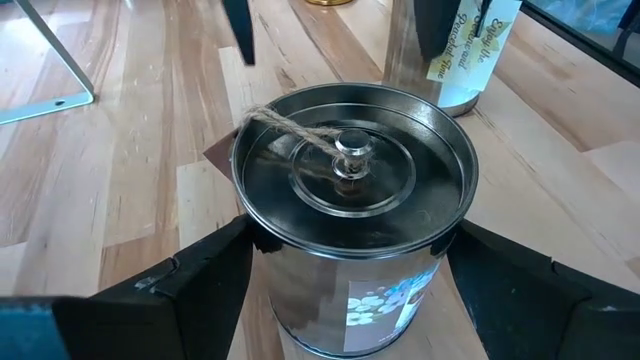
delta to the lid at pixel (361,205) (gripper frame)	0.1 cm right, 1.7 cm up, 0.9 cm back
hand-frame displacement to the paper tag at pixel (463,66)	7.6 cm right, 5.5 cm up, 11.4 cm forward
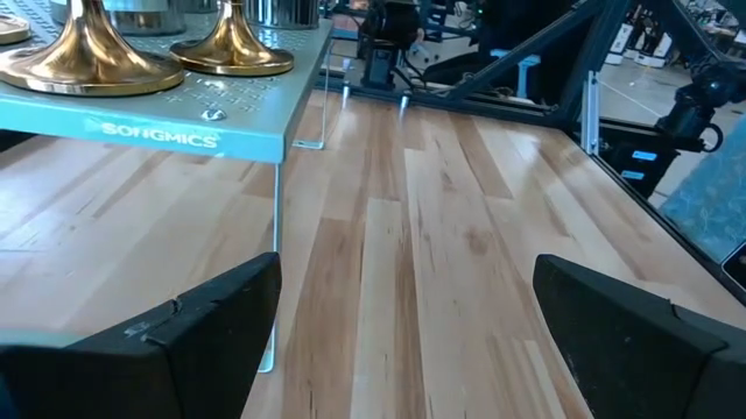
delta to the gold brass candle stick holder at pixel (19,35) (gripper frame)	18.8 cm left, 7.5 cm up, 10.9 cm forward
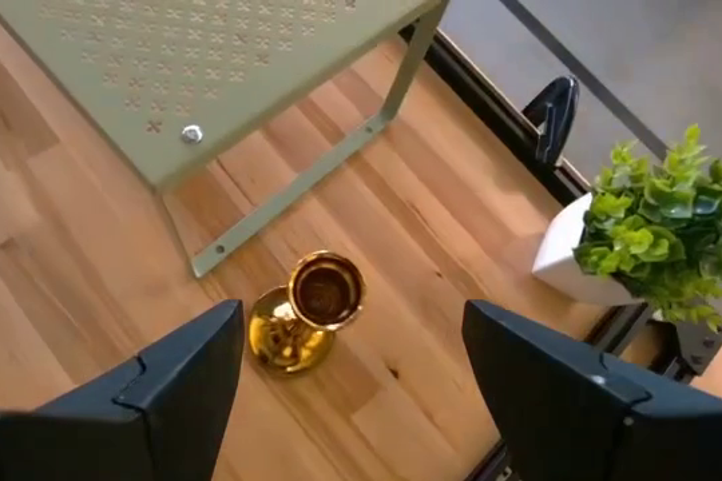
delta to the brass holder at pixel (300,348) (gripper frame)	2.6 cm left, 12.9 cm down, 17.2 cm forward
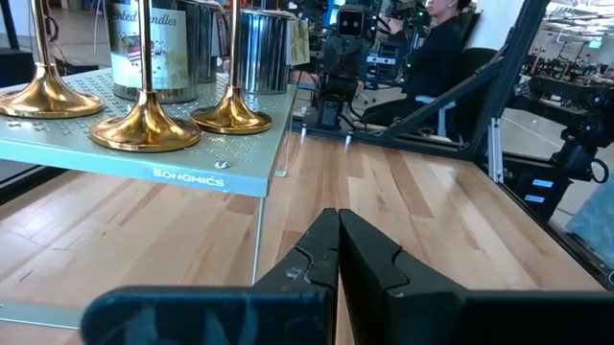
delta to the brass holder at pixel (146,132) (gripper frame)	11.3 cm left, 1.4 cm up, 9.5 cm forward
